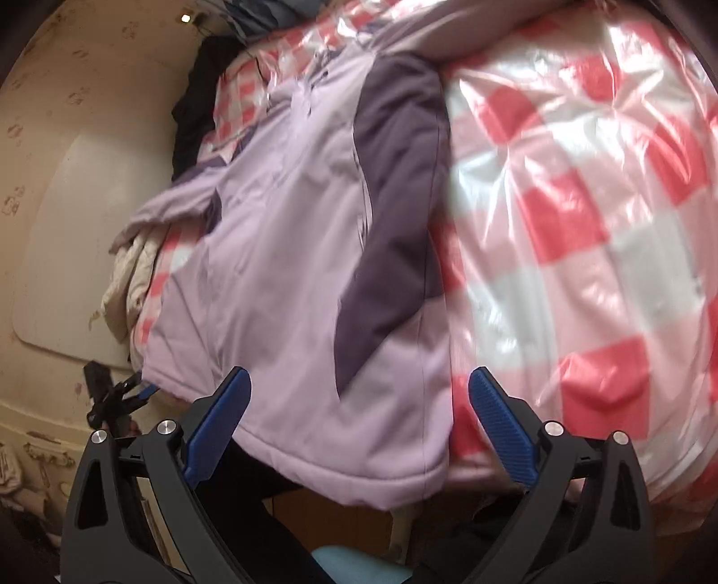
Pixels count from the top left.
Q: Where in the image can you see the checked quilt? Format: JSON
A: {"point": [574, 234]}
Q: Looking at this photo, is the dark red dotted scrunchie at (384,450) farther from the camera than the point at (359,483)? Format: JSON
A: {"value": null}
Q: Less than 0.4 metres between the lens and the point at (342,437)? Format: JSON
A: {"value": true}
Q: How do the point at (364,400) and the point at (209,209) compare, which is closer to the camera? Format: JSON
A: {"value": "point at (364,400)"}
